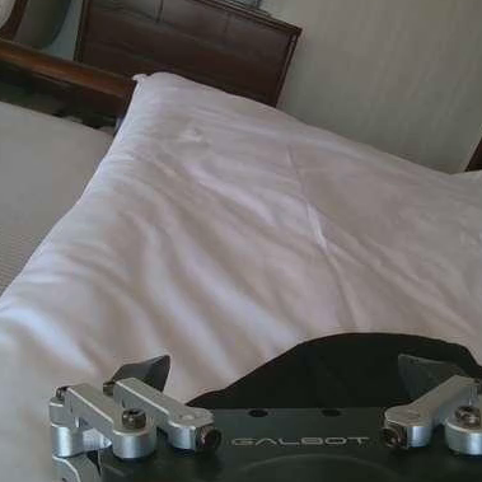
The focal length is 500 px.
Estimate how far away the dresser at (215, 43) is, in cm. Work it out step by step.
Actual size ≈ 113.3 cm
Endpoints: (83, 8), (289, 64)
Size in pixels = √((289 − 83)² + (64 − 8)²) = 213 px
Distance = focal length × actual size / size in pixels = 500 × 113.3 / 213 = 266.0 cm
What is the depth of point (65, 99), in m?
2.772
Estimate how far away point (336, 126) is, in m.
3.495
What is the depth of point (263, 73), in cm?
283.2
